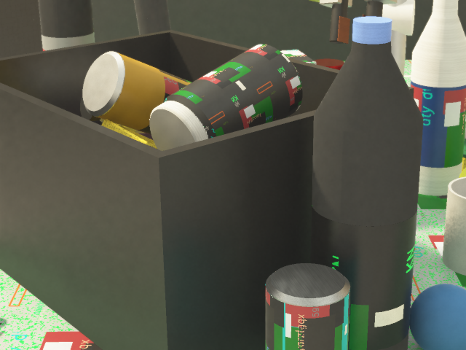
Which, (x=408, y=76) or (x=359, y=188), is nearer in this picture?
(x=359, y=188)

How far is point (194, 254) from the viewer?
2.238 ft

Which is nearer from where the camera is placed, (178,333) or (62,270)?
(178,333)

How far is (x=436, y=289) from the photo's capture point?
0.756 meters

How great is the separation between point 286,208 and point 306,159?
0.047 metres

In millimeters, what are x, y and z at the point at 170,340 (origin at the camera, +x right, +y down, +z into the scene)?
(-51, 136, 691)

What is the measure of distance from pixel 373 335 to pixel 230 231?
5.82 inches

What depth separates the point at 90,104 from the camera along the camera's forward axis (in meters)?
0.823

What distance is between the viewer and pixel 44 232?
2.716ft

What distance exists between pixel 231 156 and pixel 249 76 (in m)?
0.133

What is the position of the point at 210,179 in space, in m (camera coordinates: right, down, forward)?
(-0.018, 0.003, 0.672)

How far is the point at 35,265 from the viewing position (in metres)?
0.866

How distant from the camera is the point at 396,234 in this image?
67.6 centimetres

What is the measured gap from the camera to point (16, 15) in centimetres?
341.3

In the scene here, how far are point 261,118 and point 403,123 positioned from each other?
6.97 inches

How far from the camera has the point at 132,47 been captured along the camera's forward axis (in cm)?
105.4

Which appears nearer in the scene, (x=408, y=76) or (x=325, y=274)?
(x=325, y=274)
